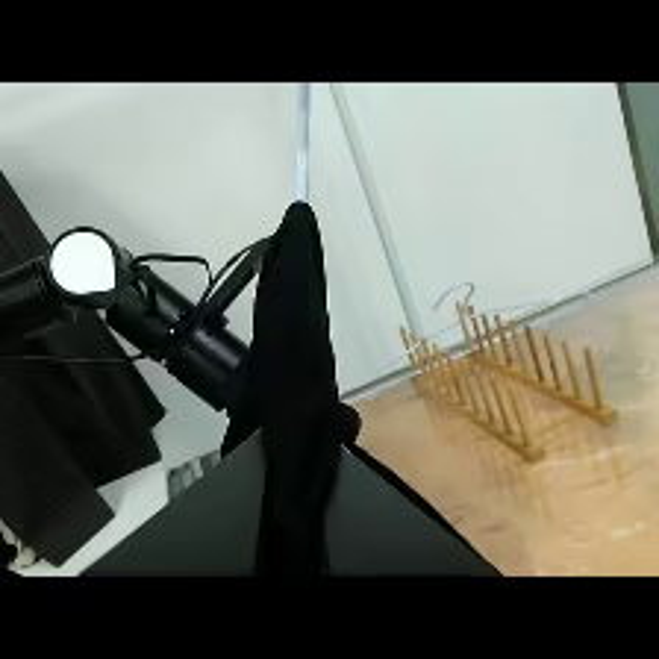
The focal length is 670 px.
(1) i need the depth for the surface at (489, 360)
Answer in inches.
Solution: 43.6in
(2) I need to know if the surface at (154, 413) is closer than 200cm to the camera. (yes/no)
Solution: Yes
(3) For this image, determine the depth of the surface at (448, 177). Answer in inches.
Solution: 46.9in
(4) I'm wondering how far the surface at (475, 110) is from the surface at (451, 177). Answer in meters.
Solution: 0.116m
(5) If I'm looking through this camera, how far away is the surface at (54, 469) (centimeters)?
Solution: 99.4cm
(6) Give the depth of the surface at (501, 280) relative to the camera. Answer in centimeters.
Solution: 126.3cm
